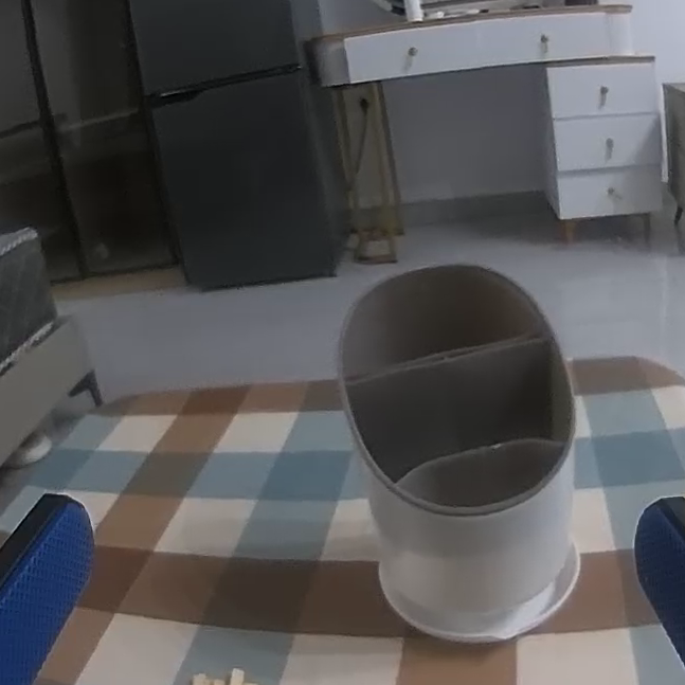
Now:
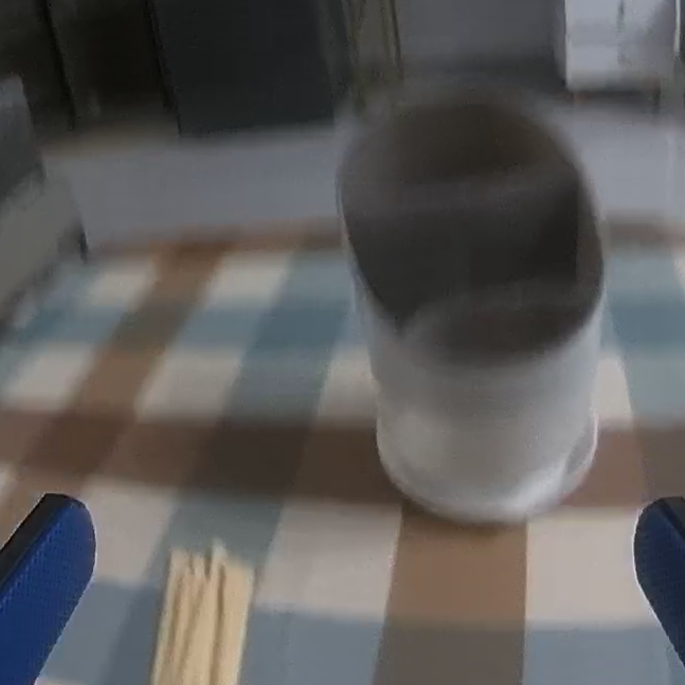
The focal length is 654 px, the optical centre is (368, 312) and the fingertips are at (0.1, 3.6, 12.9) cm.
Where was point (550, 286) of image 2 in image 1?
[526, 440]
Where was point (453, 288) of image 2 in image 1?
[440, 447]
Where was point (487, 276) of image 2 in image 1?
[470, 434]
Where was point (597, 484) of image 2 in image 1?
[579, 606]
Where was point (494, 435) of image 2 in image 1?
[483, 569]
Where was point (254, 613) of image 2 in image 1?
out of view
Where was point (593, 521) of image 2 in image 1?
[575, 640]
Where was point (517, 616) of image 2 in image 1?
out of view
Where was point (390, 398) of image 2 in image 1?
[388, 541]
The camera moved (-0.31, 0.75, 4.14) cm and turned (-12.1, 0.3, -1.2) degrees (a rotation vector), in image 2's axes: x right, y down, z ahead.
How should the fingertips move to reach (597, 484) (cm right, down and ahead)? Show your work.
Same point in image 1: (579, 606)
Lens distortion: too large to triangulate
Depth ~ 31.4 cm
Right of the camera ~ 11.8 cm
Down from the camera ~ 8.9 cm
From the fingertips = (right, down, depth) - fingertips = (11.8, 8.9, 31.4) - (0.1, 3.6, 12.9) = (11.7, 5.3, 18.5) cm
Between the fingers? no
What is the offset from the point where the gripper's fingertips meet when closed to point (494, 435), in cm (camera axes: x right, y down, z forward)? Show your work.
Same point in image 1: (483, 569)
Lens distortion: too large to triangulate
Depth ~ 26.7 cm
Right of the camera ~ 5.3 cm
Down from the camera ~ 5.2 cm
From the fingertips = (right, down, depth) - fingertips = (5.3, 5.2, 26.7) - (0.1, 3.6, 12.9) = (5.2, 1.6, 13.8) cm
Between the fingers? no
